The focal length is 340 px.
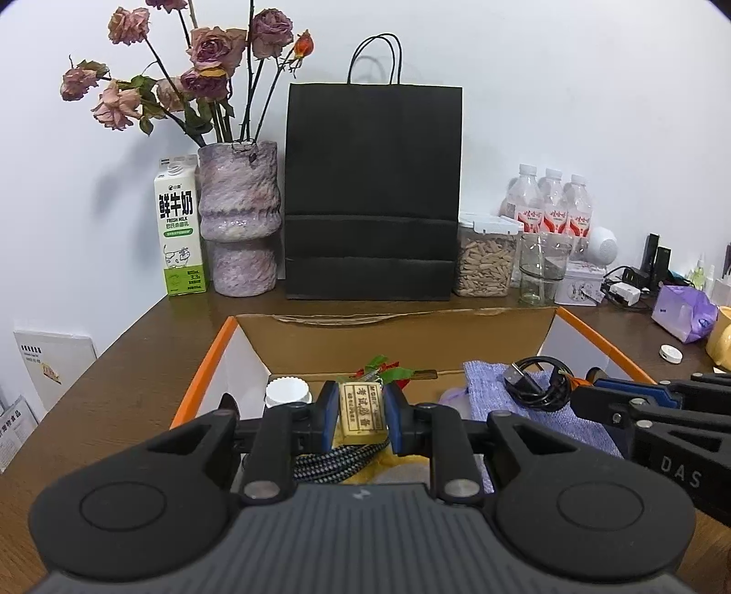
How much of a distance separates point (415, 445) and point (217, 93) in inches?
17.44

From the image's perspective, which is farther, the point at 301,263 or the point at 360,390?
the point at 301,263

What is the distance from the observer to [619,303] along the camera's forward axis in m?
0.515

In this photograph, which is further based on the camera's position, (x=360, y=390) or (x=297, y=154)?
(x=297, y=154)

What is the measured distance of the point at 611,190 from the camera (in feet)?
1.836

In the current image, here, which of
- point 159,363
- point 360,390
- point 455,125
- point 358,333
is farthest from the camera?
point 455,125

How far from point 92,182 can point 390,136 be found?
62.4 cm

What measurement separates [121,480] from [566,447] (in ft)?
0.340

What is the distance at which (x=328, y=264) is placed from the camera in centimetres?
49.7

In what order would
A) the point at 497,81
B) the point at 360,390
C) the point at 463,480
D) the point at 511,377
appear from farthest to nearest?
1. the point at 497,81
2. the point at 511,377
3. the point at 360,390
4. the point at 463,480

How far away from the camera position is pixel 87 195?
53.2 cm

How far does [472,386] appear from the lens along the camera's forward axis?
224 millimetres

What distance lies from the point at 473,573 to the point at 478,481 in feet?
0.084

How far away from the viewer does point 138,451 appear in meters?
0.062

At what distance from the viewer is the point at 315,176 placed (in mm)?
453

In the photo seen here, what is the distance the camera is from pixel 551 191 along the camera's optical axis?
542mm

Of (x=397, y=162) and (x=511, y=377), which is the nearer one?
(x=511, y=377)

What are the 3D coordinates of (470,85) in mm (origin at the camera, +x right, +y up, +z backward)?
(191, 390, -490)

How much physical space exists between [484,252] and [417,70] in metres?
0.337

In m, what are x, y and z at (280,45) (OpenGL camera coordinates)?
(-0.104, 0.327, -0.329)

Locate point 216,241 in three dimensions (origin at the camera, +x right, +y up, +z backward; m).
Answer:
(-0.219, 0.096, -0.472)

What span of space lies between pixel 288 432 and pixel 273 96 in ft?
1.894

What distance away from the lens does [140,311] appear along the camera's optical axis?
2.103ft
